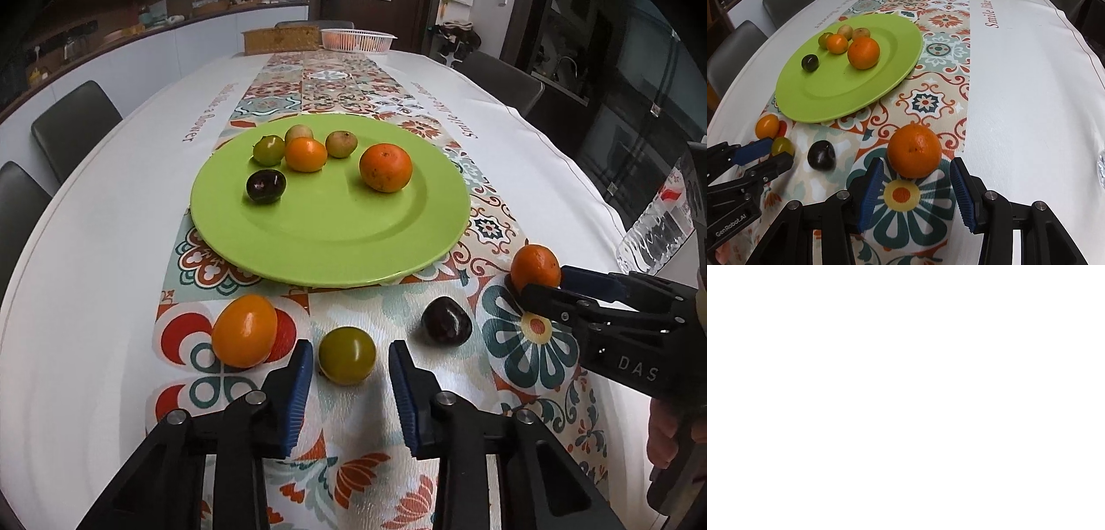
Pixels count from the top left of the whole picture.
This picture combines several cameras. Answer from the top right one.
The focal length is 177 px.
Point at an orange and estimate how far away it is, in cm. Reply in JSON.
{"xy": [914, 150], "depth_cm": 11.5}
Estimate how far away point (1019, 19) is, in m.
0.273
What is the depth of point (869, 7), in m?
0.340
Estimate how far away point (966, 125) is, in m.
0.157
